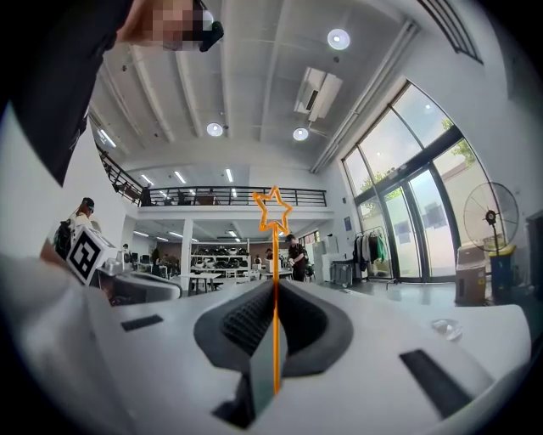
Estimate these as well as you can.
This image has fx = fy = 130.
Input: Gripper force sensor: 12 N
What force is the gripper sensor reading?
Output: 12 N
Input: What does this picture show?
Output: A wide fisheye view of a bright, high-ceilinged workspace, with a gripper and an orange star-topped stick in front and people and tables in the background.
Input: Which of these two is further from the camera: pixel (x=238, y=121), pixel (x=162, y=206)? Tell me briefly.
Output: Comparing pixel (x=162, y=206) and pixel (x=238, y=121), the more distant object is pixel (x=238, y=121).
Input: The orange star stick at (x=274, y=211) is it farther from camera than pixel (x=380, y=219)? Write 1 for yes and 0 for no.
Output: 1
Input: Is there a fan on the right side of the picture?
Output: Yes, a fan stands on the right near the large windows.
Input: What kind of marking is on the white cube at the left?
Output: A black and white square marker pattern
